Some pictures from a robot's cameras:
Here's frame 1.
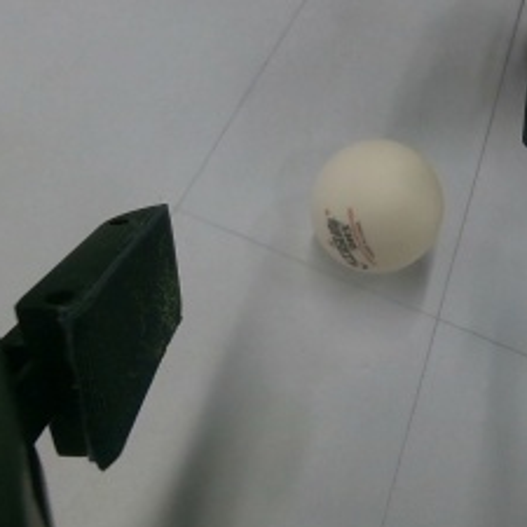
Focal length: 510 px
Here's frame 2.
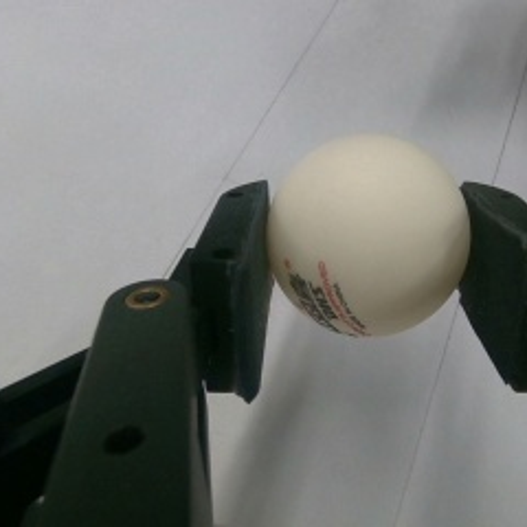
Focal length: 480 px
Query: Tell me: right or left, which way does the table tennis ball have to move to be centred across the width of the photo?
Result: left
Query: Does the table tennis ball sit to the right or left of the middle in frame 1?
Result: right
